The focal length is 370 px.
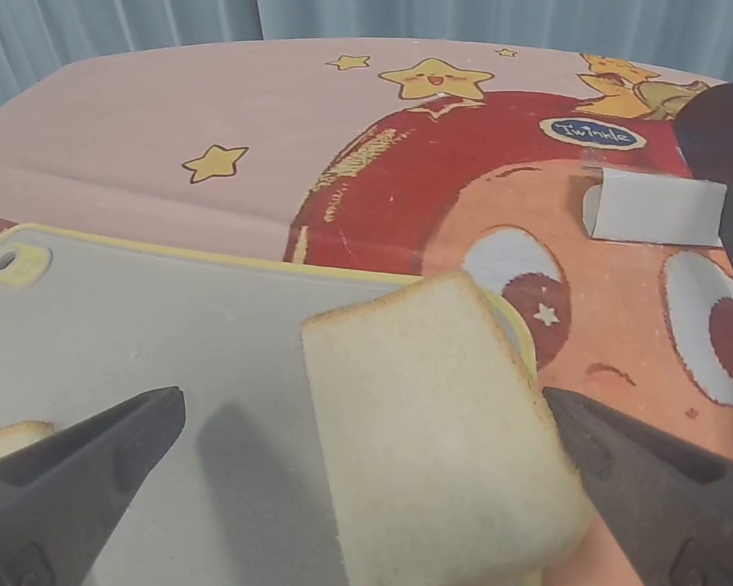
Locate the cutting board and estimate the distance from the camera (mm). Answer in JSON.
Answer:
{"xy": [148, 339], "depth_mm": 122}

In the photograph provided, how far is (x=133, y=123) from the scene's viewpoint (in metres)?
0.231

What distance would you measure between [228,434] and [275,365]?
0.025 meters

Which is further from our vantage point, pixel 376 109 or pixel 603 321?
pixel 376 109

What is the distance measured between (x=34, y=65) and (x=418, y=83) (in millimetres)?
1583

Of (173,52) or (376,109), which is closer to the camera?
(376,109)

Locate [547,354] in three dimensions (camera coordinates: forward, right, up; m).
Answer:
(0.114, 0.057, -0.021)

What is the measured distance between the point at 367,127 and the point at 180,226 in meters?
0.117

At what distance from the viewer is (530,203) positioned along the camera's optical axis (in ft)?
0.508

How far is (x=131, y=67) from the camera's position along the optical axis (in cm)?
32.1

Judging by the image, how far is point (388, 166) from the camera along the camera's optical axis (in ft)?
0.582

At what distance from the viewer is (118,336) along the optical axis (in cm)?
12.3

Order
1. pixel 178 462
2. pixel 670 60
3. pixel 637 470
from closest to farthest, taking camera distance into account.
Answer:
1. pixel 637 470
2. pixel 178 462
3. pixel 670 60

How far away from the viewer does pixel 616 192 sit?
0.416 ft

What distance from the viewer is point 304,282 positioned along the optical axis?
5.33 inches

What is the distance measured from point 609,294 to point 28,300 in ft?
0.776

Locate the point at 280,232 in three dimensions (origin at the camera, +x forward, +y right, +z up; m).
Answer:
(0.154, -0.036, 0.025)

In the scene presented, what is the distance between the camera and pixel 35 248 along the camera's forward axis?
0.502ft
